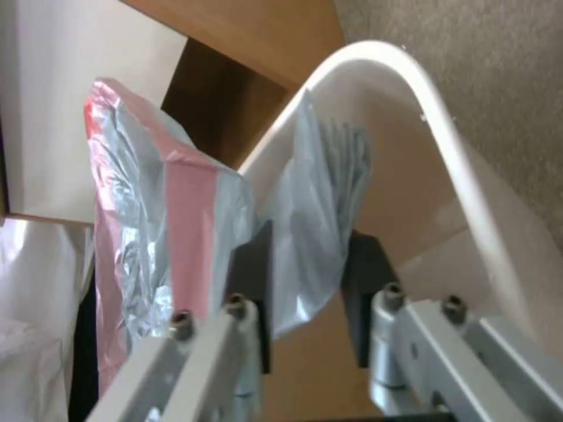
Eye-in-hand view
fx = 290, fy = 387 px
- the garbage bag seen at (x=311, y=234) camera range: 11.6 cm
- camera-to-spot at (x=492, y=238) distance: 8.1 cm
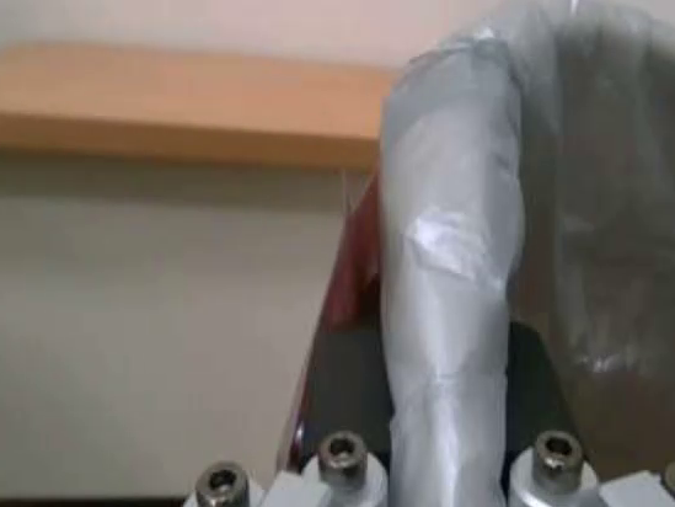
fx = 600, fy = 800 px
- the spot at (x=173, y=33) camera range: 61.5 cm
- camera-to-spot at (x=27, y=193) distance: 29.5 cm
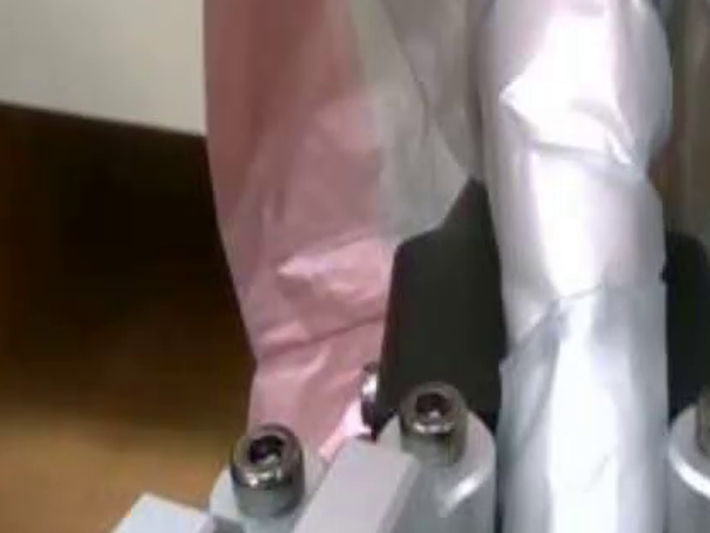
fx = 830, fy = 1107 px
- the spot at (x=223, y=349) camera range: 58.5 cm
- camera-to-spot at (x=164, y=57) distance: 32.2 cm
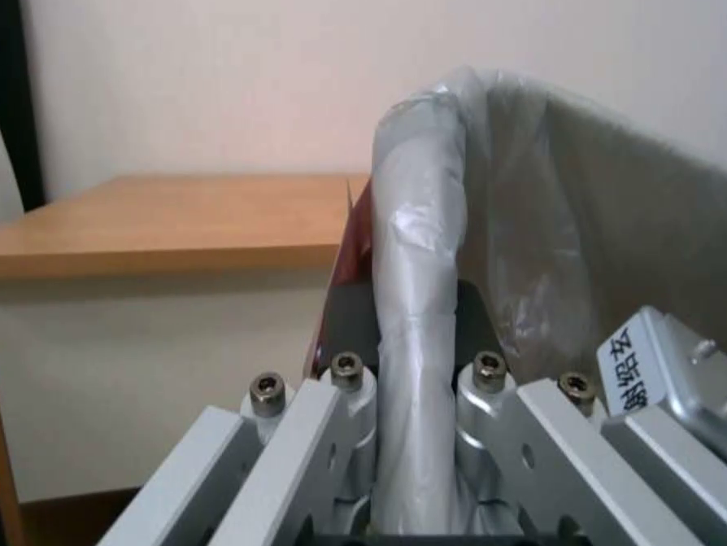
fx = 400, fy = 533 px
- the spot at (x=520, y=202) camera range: 13.4 cm
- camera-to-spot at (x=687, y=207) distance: 13.2 cm
